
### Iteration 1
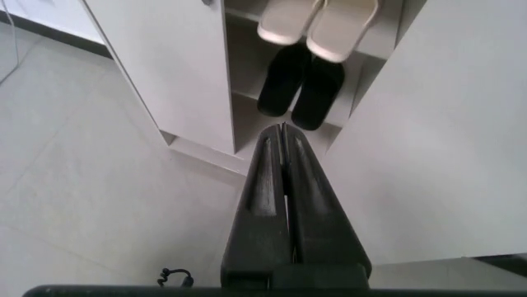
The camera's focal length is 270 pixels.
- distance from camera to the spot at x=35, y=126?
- The spot at x=35, y=126 sits 1.045 m from the camera.
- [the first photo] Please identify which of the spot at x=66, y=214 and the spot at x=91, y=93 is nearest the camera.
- Weighing the spot at x=66, y=214 against the spot at x=91, y=93 for camera distance, the nearer is the spot at x=66, y=214.

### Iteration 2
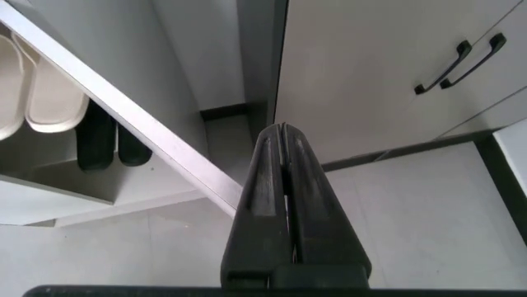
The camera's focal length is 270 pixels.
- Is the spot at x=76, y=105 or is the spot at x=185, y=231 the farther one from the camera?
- Comparing how far the spot at x=76, y=105 and the spot at x=185, y=231 are from the camera, the farther is the spot at x=185, y=231.

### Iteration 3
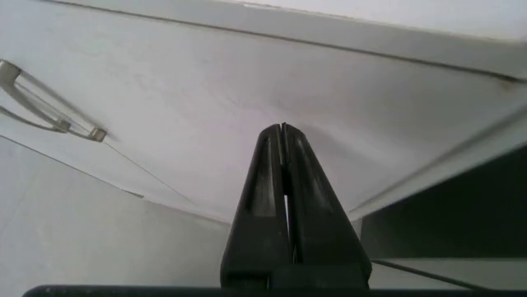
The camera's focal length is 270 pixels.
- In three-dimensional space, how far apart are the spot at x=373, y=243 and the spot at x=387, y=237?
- In the real scene, the spot at x=373, y=243 and the spot at x=387, y=237 are separated by 0.094 m, point to point.
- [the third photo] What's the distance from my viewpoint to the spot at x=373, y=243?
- The spot at x=373, y=243 lies at roughly 0.743 m from the camera.
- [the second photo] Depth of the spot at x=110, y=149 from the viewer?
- The distance from the camera to the spot at x=110, y=149 is 0.586 m.
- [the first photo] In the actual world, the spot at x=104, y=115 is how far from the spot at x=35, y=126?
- Taking depth into account, the spot at x=104, y=115 and the spot at x=35, y=126 are 0.262 m apart.
